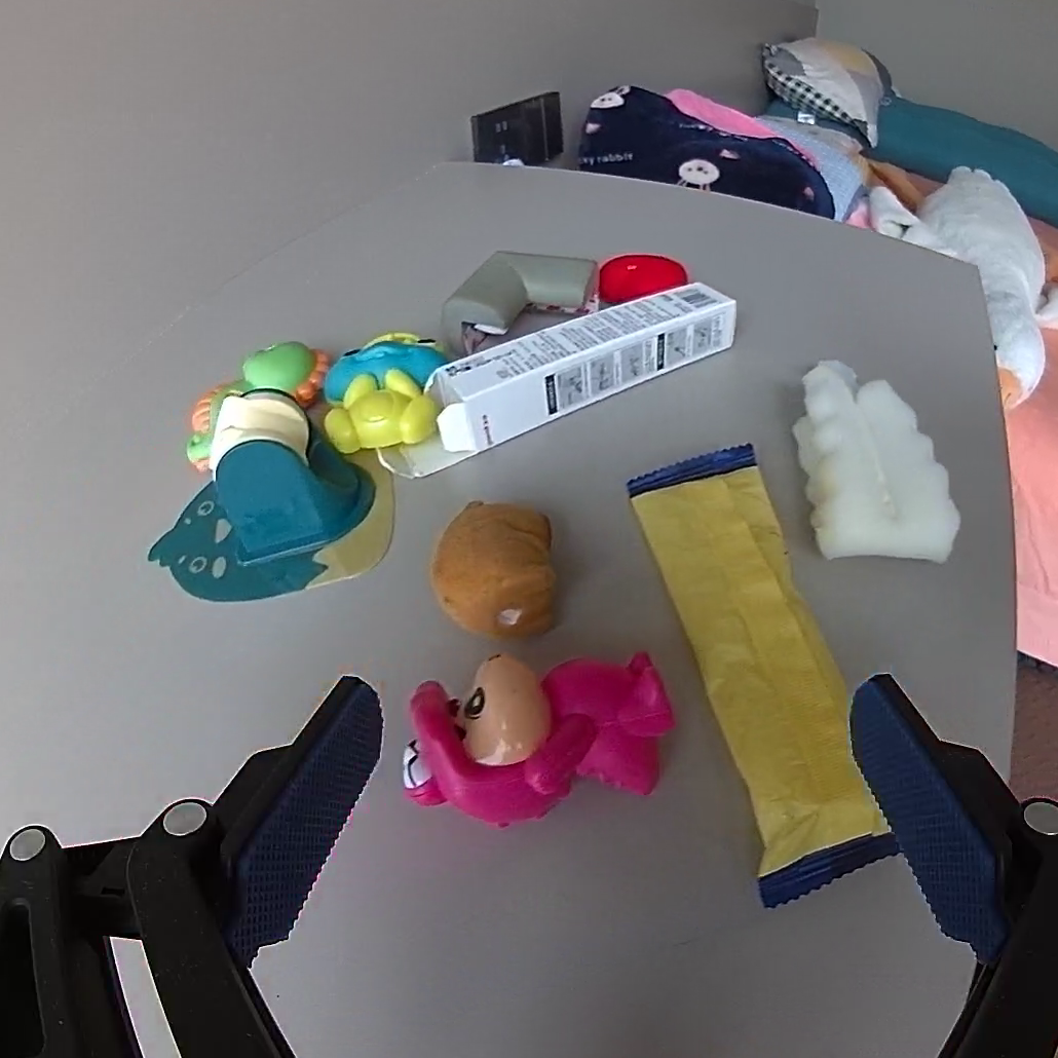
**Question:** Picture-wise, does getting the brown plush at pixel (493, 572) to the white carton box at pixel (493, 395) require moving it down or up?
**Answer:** Up

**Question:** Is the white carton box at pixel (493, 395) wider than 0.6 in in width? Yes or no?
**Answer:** Yes

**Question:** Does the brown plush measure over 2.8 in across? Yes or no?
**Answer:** No

